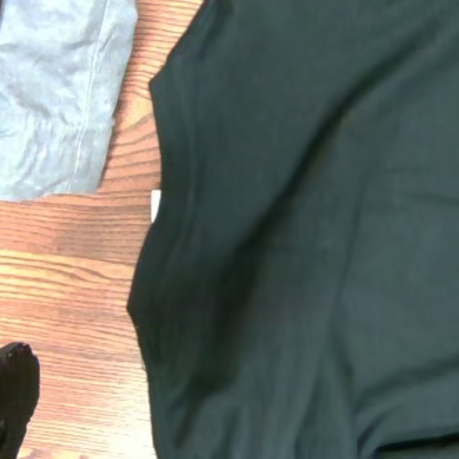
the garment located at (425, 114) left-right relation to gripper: right
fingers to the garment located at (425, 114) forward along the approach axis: 10.0 in
